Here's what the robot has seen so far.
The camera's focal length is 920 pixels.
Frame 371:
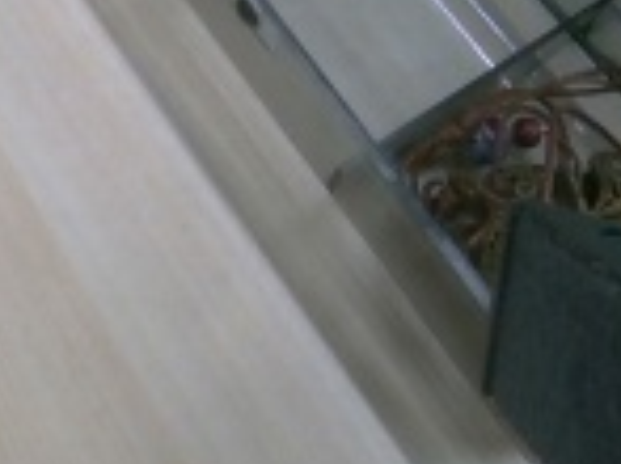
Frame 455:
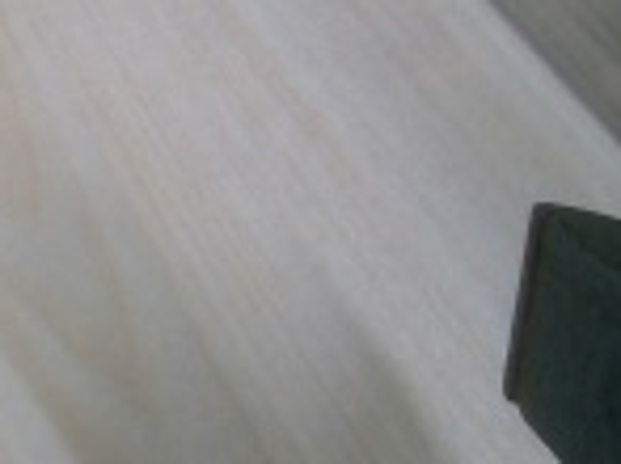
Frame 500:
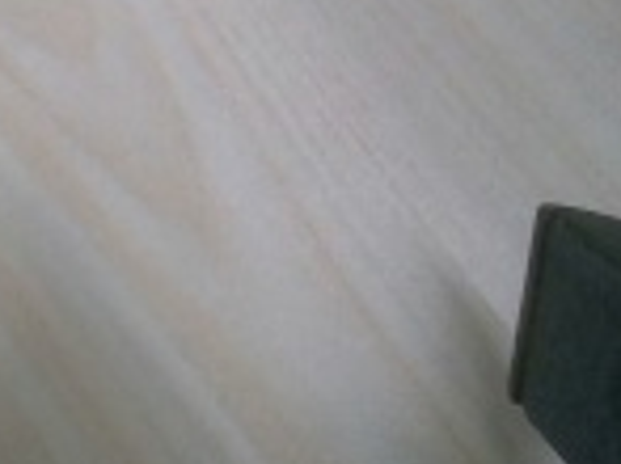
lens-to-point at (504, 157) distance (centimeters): 12.8
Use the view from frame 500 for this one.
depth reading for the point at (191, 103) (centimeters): 12.6
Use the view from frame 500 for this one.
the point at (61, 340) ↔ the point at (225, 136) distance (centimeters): 3.5
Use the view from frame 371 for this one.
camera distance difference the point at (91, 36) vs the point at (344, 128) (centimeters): 4.1
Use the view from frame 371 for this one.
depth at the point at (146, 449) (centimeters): 17.8
